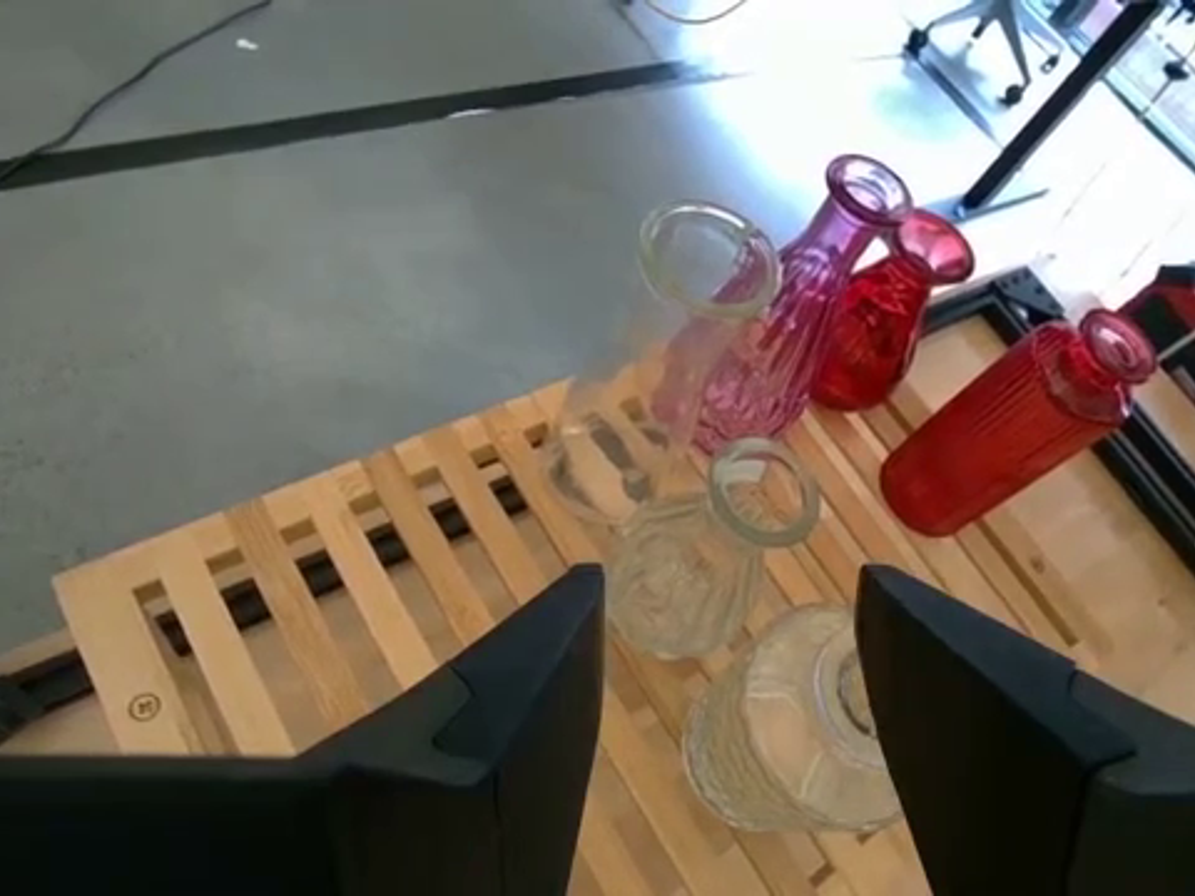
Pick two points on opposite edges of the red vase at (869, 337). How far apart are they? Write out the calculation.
Real span: about 10.9 cm
Endpoints: (826, 404), (946, 221)
Span in pixels = sqrt((946 - 826)^2 + (404 - 221)^2) = 219 px
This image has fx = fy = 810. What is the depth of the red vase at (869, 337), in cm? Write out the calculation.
Depth = focal length * real span / span in pixels = 810 * 10.9 / 219 = 40.3 cm
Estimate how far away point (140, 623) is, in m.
0.274
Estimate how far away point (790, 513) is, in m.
0.265
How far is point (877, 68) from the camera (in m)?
2.768
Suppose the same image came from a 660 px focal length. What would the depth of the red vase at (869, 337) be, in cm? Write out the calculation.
Depth = focal length * real span / span in pixels = 660 * 10.9 / 219 = 32.8 cm
